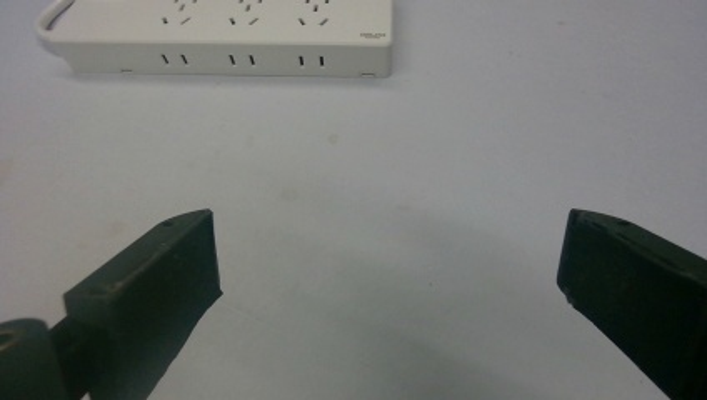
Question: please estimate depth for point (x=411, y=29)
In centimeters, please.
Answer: Depth: 25.4 cm.

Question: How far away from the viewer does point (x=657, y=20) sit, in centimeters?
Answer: Close to 25.1 cm.

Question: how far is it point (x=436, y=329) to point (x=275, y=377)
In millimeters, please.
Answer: Somewhere around 68 mm.

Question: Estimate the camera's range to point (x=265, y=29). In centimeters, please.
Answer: Approximately 22.0 cm.

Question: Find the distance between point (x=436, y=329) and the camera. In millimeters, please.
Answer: Approximately 152 mm.

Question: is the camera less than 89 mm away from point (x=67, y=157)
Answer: no

